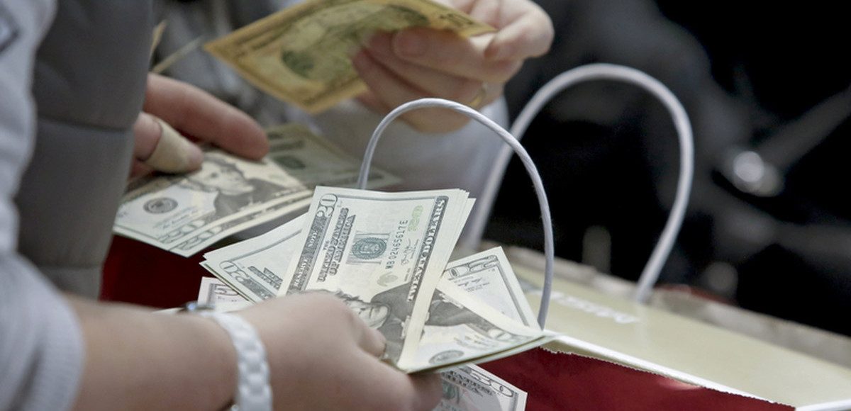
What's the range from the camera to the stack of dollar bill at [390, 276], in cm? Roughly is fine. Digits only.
55
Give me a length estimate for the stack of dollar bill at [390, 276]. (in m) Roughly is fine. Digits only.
0.17
